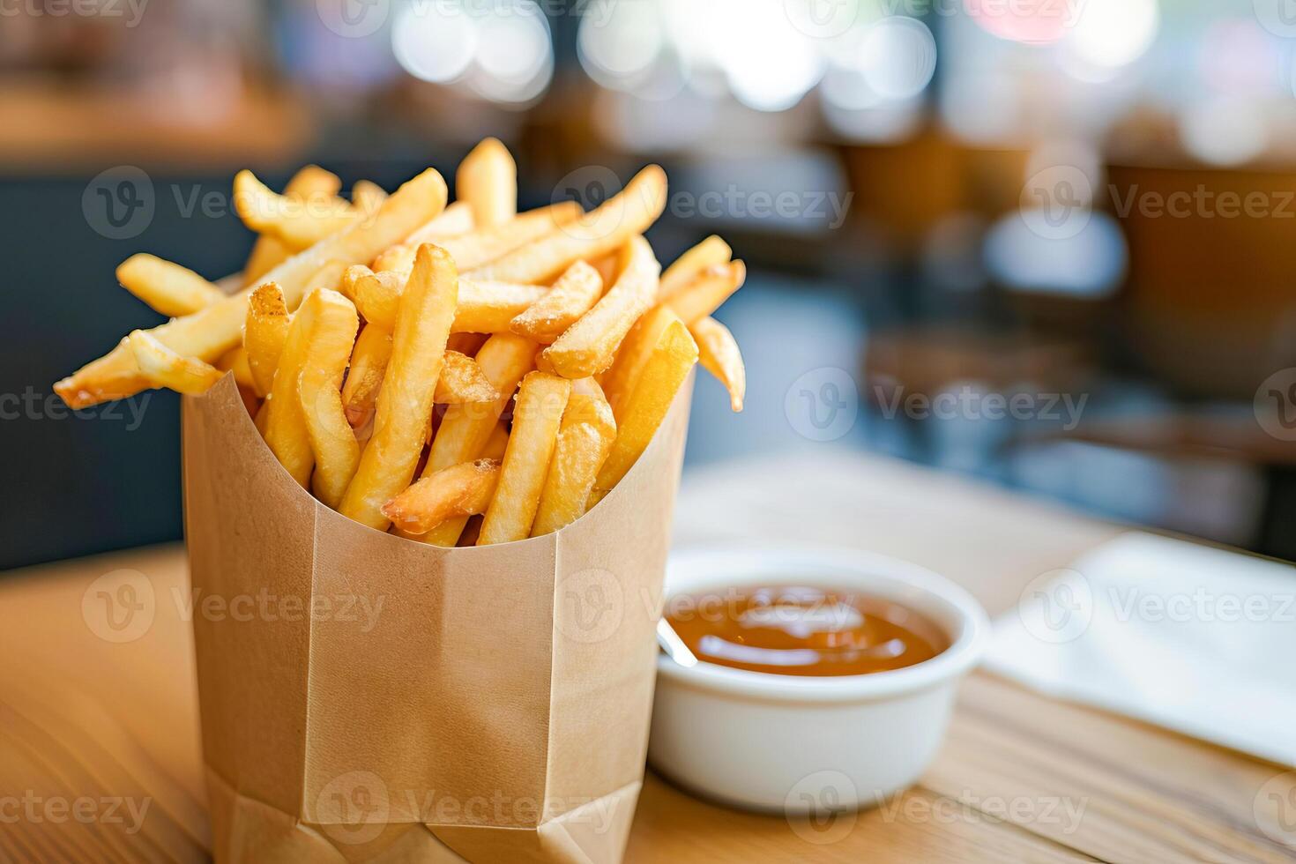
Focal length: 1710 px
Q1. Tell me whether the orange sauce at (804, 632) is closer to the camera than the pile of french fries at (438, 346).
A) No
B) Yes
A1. A

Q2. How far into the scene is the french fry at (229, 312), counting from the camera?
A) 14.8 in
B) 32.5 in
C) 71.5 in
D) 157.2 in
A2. A

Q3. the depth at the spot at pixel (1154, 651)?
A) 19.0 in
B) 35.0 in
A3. A

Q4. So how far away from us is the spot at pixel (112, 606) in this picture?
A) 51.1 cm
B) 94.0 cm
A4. A

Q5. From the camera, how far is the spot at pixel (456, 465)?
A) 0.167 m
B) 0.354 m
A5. B

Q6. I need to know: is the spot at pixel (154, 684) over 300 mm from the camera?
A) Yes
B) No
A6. A

